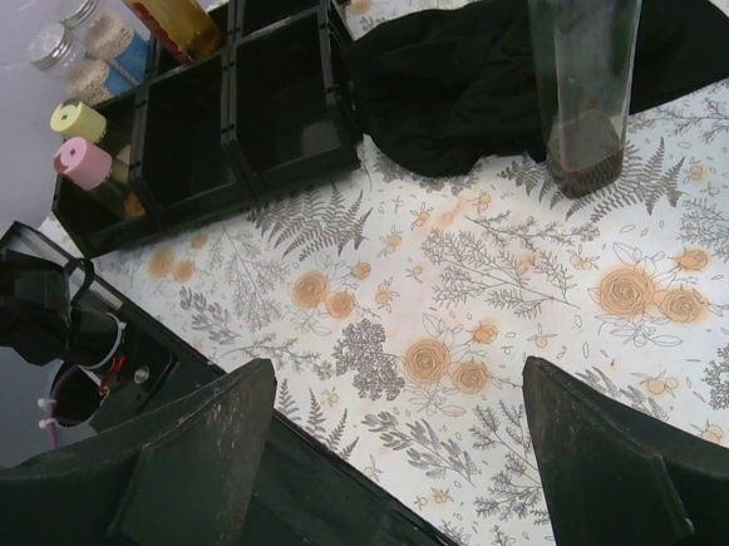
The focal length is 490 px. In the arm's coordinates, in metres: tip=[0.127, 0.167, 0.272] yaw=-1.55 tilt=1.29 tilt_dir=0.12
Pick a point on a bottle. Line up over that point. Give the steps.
Bottle: at (584, 38)
Where the gripper would land: (516, 458)
Offset right in the image ≈ 0.083 m
Offset up in the image ≈ 0.218 m
Image right, in the arm's axes = (cos(yaw), sin(yaw)) = (cos(-1.55), sin(-1.55)) = (0.021, -1.000)
Image up, in the arm's axes = (-sin(yaw), cos(yaw)) = (1.000, 0.021)
Move = offset right × image right + offset up × image up = 0.083 × (0.021, -1.000) + 0.218 × (1.000, 0.021) = (0.220, -0.078) m
Goal = tip + move = (0.127, 0.167) + (0.220, -0.078) = (0.347, 0.089) m
Length of the move = √(0.220² + (-0.078)²) = 0.233 m
Lined up before the move (within 0.02 m)? 0.233 ≥ 0.02, so no
